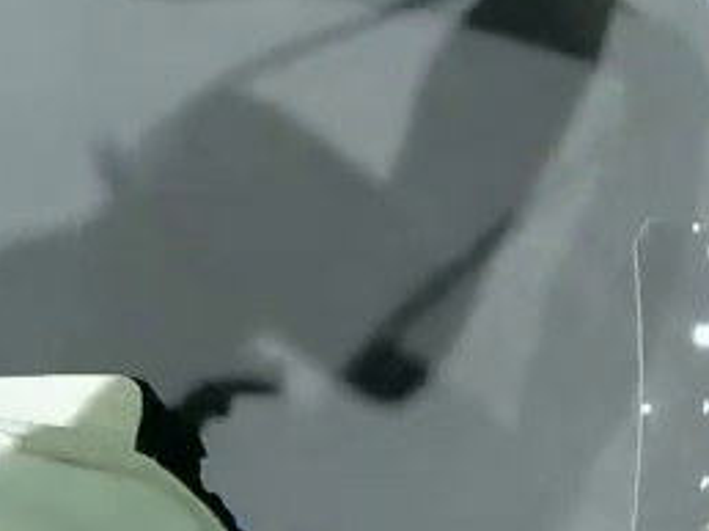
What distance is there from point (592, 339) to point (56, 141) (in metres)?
0.35

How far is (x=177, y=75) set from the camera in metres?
0.30

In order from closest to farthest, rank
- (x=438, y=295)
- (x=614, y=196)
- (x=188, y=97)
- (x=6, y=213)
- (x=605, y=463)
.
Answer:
(x=6, y=213), (x=188, y=97), (x=438, y=295), (x=605, y=463), (x=614, y=196)

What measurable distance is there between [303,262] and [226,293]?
4.5 cm

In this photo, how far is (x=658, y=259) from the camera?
1.343 ft

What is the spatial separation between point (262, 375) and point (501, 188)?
190mm

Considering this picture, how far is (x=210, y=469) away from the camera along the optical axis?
281mm

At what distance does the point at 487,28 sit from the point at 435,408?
0.26 m

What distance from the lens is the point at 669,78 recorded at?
0.45m

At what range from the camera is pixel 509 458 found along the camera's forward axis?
1.122 ft

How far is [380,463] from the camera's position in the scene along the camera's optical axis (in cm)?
31.3

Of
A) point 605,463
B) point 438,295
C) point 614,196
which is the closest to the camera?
point 438,295

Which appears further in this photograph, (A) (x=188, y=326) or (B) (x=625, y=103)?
(B) (x=625, y=103)

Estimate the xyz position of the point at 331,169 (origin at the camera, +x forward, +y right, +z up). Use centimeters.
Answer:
(32.6, -1.3, 5.4)

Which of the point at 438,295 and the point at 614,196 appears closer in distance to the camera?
the point at 438,295

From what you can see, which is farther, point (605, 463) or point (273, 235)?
point (605, 463)

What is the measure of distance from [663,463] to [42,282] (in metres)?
0.45

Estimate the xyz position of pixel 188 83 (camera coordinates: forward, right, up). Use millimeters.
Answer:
(306, -90, 103)

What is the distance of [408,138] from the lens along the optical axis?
0.35m

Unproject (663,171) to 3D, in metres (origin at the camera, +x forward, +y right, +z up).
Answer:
(0.426, 0.254, 0.082)

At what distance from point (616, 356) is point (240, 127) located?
0.29m

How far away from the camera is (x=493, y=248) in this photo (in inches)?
14.00

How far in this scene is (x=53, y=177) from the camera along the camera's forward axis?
0.900ft
